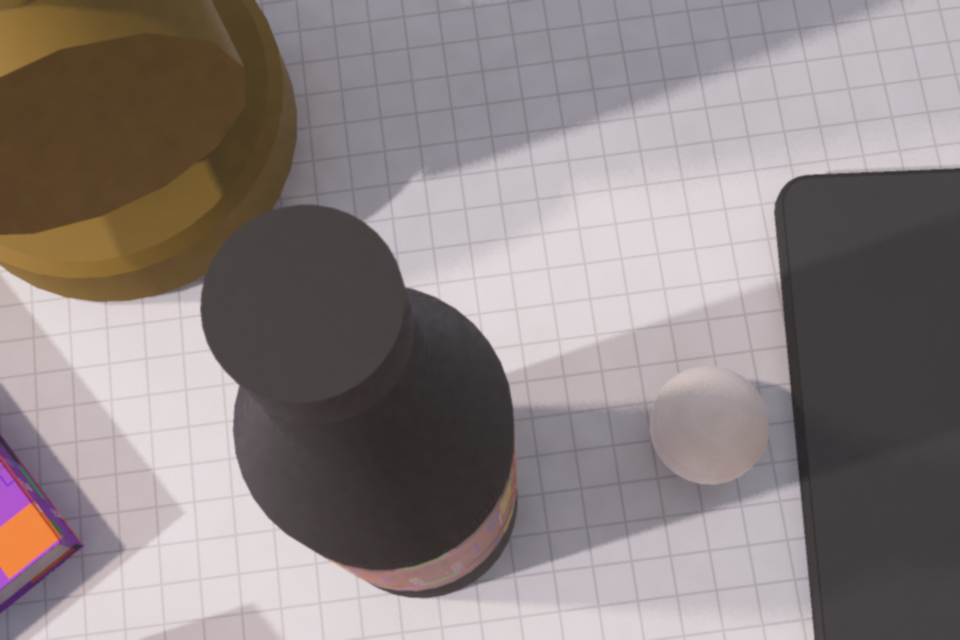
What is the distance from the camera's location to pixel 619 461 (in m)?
0.42

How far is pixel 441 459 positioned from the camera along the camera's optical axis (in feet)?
0.84

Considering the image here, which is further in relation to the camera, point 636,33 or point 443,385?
point 636,33

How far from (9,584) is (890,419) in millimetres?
273

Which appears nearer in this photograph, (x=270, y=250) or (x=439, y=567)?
(x=270, y=250)

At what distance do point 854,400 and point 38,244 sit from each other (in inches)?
10.02

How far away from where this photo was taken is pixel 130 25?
31.2 cm

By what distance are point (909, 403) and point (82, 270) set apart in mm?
256

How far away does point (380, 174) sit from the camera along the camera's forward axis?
0.45 metres

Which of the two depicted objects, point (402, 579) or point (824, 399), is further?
point (824, 399)

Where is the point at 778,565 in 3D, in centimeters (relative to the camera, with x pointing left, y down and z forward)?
(-9.1, 7.5, 41.0)

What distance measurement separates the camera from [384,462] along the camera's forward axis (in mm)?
245

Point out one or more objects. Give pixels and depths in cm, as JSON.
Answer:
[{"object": "bottle", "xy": [362, 403], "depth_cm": 20.3}]

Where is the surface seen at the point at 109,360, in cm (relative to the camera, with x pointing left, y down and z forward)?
(12.0, 1.3, 43.3)

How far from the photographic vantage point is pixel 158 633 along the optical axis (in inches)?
16.17

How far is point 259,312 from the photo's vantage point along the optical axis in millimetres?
195

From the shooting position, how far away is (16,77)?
30.4 cm

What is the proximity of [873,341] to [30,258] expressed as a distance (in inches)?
10.27
